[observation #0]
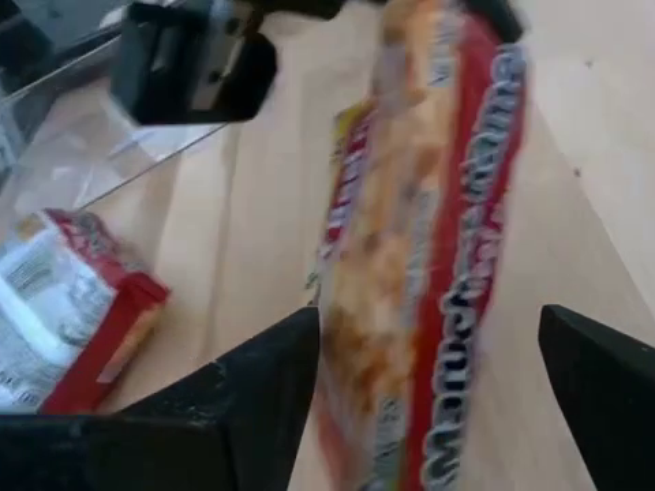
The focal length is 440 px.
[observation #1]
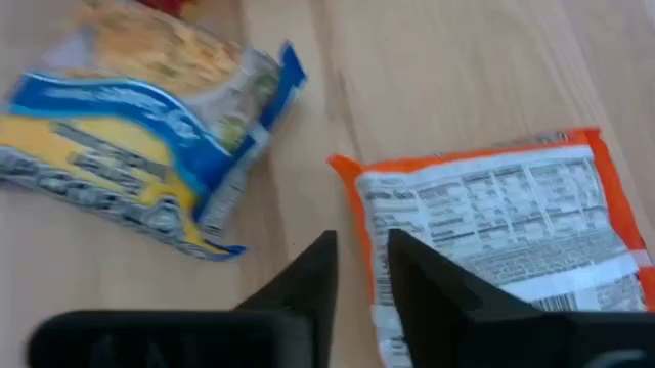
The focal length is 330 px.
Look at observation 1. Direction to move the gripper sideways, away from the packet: right.
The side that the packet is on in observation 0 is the left.
